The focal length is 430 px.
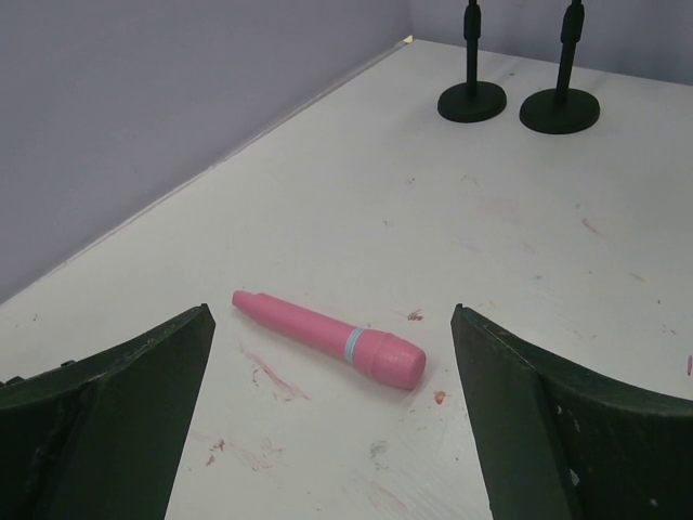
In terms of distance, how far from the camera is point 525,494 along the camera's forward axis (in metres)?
0.090

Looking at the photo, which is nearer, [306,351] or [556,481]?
[556,481]

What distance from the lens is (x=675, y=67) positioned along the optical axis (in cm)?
65.0

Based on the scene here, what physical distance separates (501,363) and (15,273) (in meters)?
0.726

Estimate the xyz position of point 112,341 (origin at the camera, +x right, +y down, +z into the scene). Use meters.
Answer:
(-0.288, 0.093, 0.511)

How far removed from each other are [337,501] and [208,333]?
0.265 metres

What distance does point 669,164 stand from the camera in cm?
52.5

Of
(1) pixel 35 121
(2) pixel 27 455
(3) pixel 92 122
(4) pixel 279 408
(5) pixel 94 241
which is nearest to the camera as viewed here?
(2) pixel 27 455

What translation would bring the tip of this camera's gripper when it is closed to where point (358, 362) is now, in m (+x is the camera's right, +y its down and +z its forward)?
(0.015, 0.071, 0.245)

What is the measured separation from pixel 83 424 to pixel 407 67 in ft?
2.916

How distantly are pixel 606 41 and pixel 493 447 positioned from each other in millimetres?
818

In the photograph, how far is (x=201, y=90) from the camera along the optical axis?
0.684 meters

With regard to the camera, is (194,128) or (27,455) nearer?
(27,455)

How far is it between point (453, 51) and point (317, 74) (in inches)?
10.96

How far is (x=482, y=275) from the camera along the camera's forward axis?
46.8cm

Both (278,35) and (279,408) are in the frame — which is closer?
(279,408)

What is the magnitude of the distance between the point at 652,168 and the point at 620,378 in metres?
0.307

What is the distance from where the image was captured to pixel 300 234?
573mm

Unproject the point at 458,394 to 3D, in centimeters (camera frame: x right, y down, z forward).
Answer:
(10.0, 11.8, 38.5)

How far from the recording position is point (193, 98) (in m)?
0.680

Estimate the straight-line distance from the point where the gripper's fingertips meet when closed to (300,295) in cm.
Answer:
35.7

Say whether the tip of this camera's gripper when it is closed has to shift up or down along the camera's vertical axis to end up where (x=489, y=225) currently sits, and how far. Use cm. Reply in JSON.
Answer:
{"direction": "up", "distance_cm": 6.6}

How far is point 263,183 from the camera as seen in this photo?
0.670 metres

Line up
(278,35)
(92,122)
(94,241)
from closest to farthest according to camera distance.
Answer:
1. (92,122)
2. (94,241)
3. (278,35)

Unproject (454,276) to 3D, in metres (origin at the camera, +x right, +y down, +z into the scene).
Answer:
(0.117, 0.013, 0.474)

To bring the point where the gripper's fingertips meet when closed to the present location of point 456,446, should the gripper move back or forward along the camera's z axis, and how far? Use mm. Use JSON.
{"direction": "forward", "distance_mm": 207}

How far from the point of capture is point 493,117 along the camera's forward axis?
667 millimetres
